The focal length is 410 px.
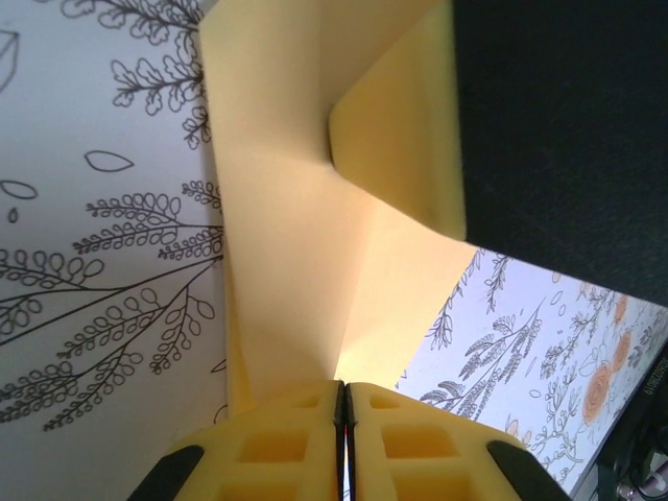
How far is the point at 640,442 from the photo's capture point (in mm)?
295

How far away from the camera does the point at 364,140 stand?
3.09 inches

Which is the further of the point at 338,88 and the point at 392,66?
the point at 338,88

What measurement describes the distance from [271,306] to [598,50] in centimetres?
7.3

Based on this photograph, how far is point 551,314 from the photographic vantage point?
7.39 inches

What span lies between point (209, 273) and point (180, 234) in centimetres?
1.0

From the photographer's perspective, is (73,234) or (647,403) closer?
(73,234)

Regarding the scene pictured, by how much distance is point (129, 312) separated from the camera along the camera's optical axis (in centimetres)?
7.4

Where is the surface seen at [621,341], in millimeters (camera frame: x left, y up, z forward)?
(-187, -60, 264)

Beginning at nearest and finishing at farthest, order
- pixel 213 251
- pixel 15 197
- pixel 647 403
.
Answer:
pixel 15 197 → pixel 213 251 → pixel 647 403

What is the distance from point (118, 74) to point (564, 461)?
0.284 m

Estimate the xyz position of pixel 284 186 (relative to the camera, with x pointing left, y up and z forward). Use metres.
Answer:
(0.011, 0.014, 0.088)

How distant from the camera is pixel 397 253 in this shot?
114 mm

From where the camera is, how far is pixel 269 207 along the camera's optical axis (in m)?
0.087

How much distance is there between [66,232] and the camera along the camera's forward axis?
65mm

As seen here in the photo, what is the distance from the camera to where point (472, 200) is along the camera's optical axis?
0.203ft

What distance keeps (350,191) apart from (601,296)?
0.197 metres

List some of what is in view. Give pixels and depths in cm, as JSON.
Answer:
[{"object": "paper", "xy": [283, 262], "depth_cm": 9.1}]
